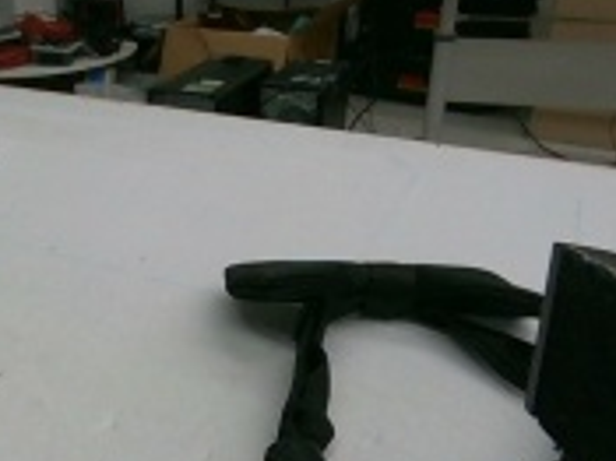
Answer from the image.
Query: What's the distance to point (290,202) from the camera position?
Result: 35.3 centimetres.
Query: What distance is point (149,47) from the camera at?
Result: 320.1 centimetres.
Query: Which is farther from the spot the photo was taken from, point (248,149) or point (170,392)?
Result: Point (248,149).
Query: quick q: point (540,43) under 500 centimetres from the cam? Write 1 for yes and 0 for no.
Result: 1
Query: Please compute the straight-line distance between point (248,149) and point (170,392).
Result: 22.2 centimetres.
